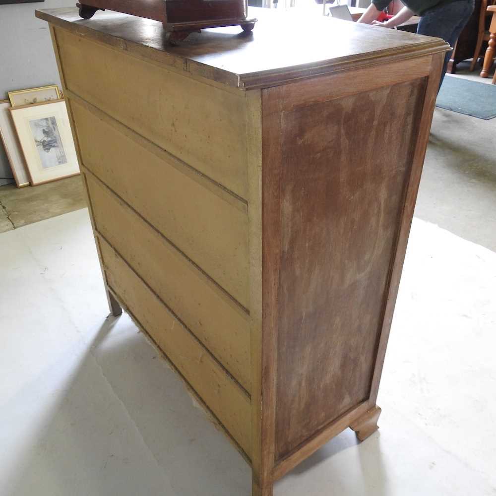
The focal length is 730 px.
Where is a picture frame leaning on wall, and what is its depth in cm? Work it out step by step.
Position in the image: (46, 140)
Edge pixels: (35, 103), (57, 179)
Span in pixels = √((57 − 35)² + (179 − 103)²) = 79 px
Actual span ≈ 50.0 cm
Depth = focal length × actual span / span in pixels = 730 × 50.0 / 79 = 462.0 cm
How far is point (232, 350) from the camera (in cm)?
224.4
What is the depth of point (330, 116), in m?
1.902
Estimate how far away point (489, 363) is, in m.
3.050
